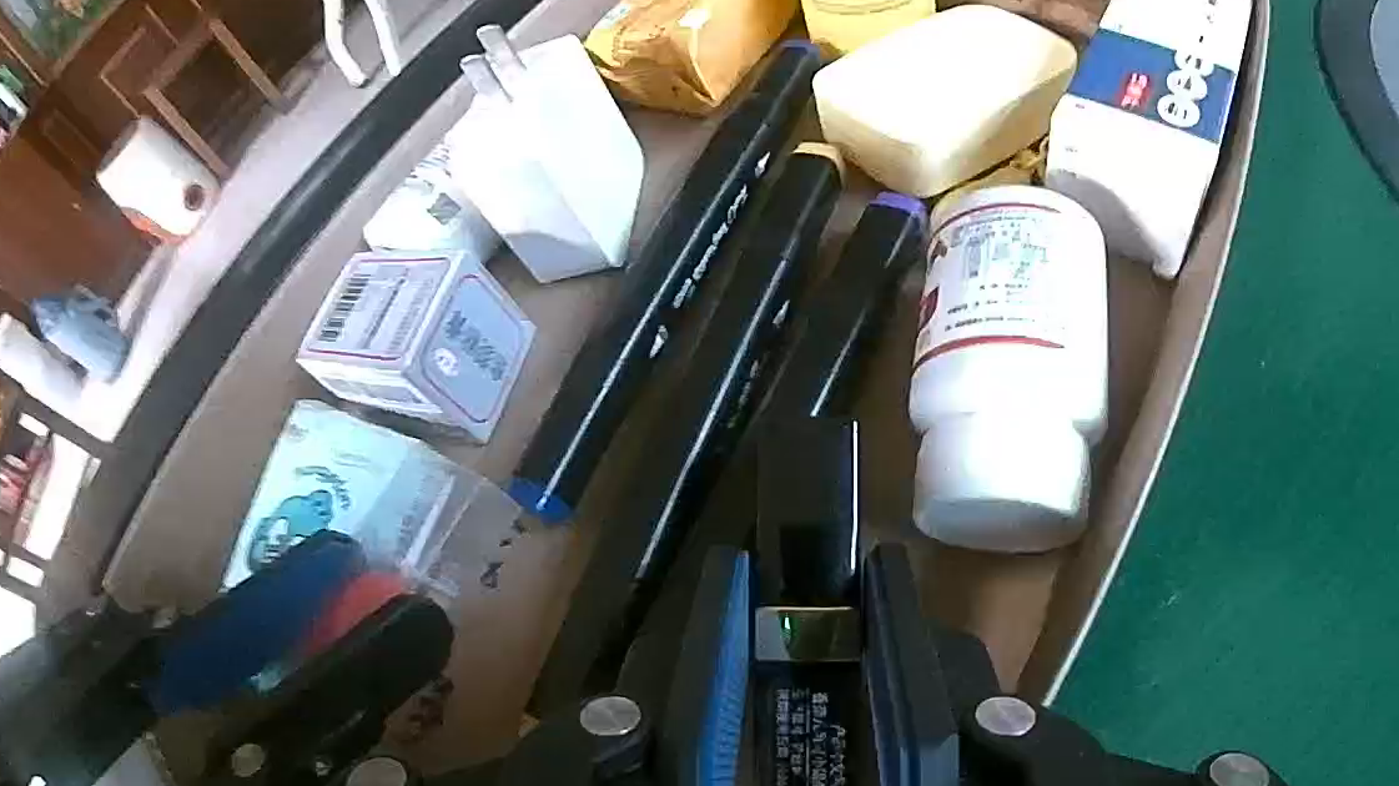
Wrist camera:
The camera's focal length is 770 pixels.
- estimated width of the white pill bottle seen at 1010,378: 3.1 cm
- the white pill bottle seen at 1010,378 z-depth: 11.3 cm
